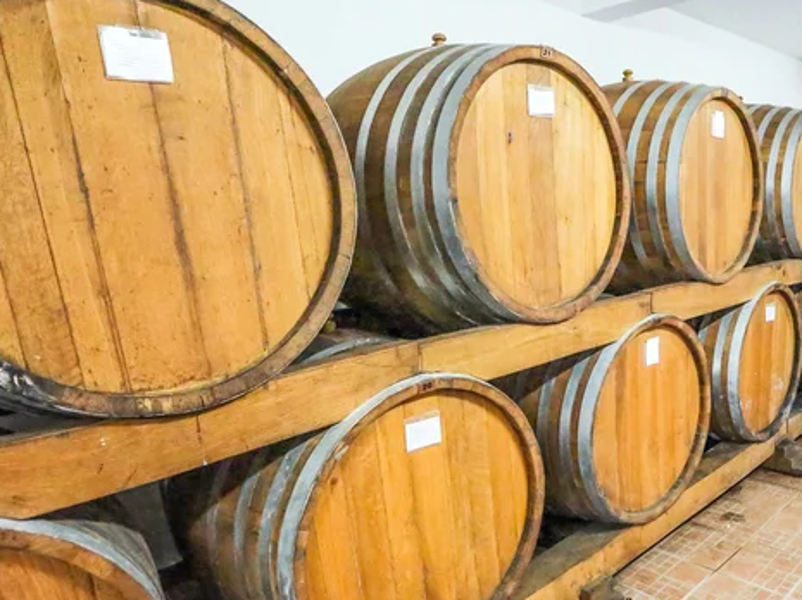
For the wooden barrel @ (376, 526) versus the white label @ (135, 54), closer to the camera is the white label.
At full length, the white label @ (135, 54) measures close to 14.9 cm.
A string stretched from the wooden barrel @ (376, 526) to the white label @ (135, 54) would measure 121.7 cm.
